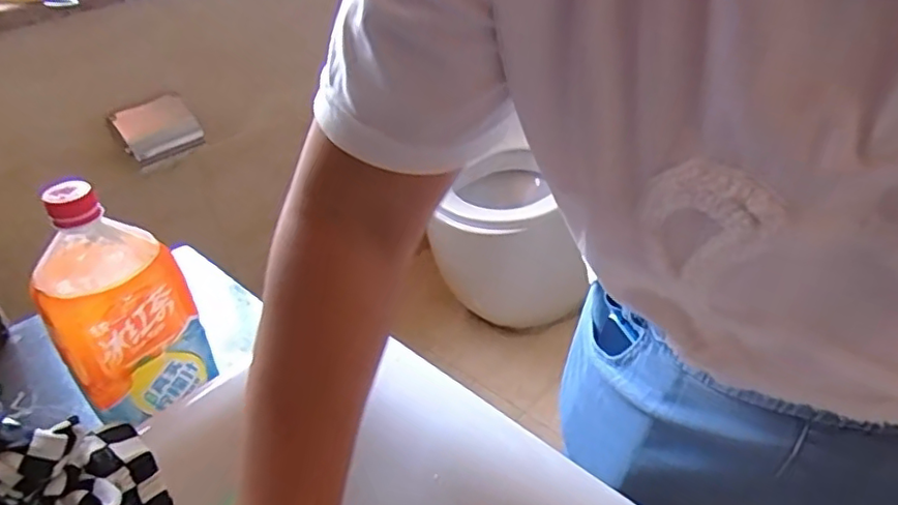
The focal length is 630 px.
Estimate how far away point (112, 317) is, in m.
0.43
